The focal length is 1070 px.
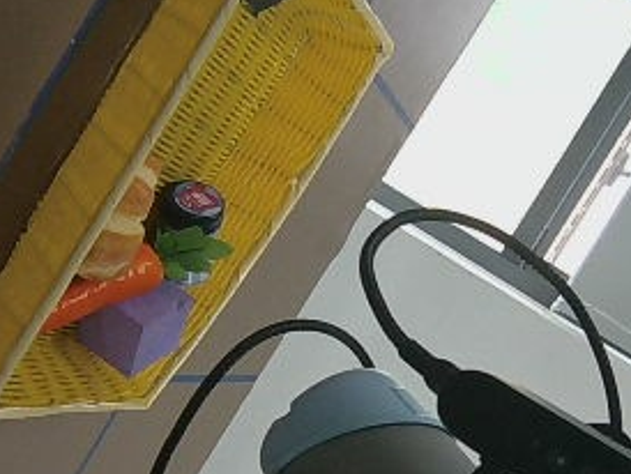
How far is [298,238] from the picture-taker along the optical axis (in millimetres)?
1266

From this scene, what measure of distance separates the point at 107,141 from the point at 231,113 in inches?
8.08

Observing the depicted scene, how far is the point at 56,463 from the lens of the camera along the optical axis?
1.011 m

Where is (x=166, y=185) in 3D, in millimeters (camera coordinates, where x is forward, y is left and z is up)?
(880, 119, 41)

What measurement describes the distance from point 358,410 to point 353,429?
0.49 inches

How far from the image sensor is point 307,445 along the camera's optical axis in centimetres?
43.4

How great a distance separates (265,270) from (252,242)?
0.271 m

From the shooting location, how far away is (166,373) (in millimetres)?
946

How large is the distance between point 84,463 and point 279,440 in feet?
2.207

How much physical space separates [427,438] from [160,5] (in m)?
0.418

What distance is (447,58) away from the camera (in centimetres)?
136.2

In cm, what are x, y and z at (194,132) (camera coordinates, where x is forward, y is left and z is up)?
(87.0, 9.5, 8.3)

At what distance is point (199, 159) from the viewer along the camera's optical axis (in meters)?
0.905

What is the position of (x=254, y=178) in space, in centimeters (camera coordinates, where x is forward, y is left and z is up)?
(94.9, 5.3, 5.1)

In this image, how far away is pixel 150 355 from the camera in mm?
871

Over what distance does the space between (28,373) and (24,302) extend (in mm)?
95

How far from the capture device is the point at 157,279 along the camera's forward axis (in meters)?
0.847

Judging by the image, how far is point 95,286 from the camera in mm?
799
